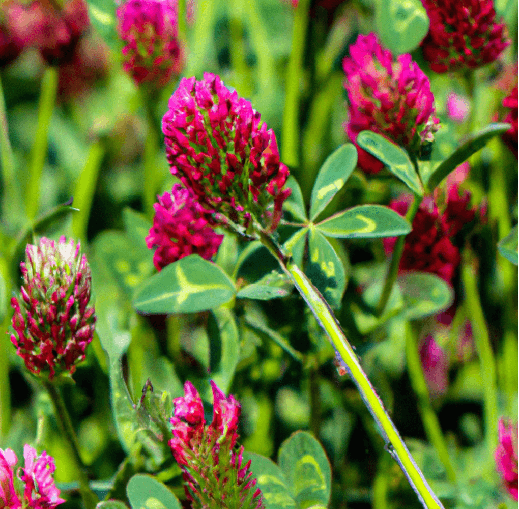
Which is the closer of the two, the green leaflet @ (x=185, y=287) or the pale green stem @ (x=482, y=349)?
green leaflet

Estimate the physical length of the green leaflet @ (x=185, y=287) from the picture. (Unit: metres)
0.021

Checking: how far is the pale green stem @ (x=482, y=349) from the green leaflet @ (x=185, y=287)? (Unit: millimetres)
91

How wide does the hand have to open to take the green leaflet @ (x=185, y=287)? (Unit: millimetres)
12

